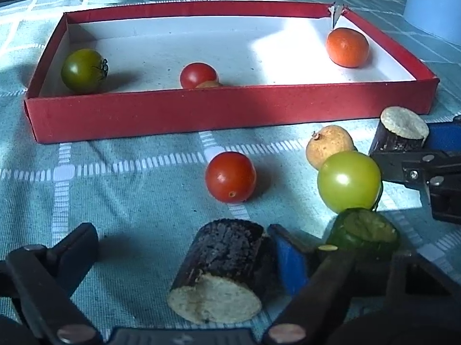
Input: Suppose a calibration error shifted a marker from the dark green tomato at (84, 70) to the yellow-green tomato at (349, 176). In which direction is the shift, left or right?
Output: right
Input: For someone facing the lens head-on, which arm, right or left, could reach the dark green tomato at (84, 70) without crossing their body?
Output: right
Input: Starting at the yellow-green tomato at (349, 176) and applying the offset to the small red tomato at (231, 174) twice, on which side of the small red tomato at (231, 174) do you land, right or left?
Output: left
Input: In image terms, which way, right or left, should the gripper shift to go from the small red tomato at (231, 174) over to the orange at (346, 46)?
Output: right
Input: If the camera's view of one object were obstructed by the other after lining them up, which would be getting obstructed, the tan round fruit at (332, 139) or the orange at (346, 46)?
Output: the orange
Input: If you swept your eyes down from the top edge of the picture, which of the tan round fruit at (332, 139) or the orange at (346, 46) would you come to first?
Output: the orange
